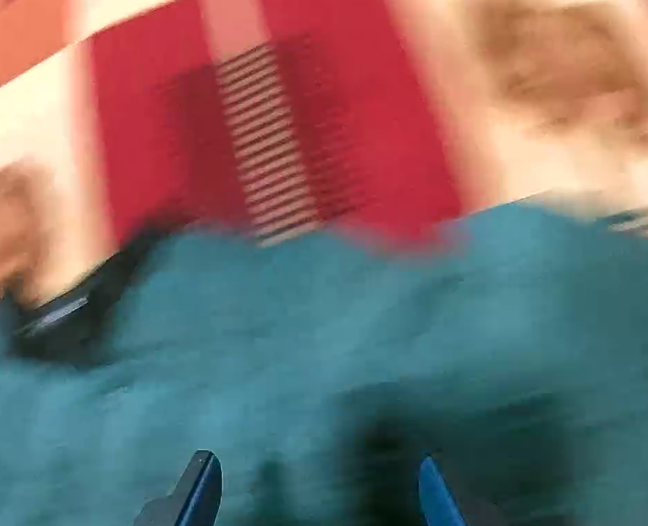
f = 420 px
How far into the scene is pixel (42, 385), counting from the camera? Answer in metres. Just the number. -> 0.198
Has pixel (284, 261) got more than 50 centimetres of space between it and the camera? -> No.
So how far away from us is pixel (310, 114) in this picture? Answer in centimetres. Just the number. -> 28.8
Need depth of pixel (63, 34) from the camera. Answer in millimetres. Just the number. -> 294
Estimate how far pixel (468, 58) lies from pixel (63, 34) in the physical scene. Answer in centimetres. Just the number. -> 33.9
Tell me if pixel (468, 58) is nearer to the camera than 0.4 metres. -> Yes.
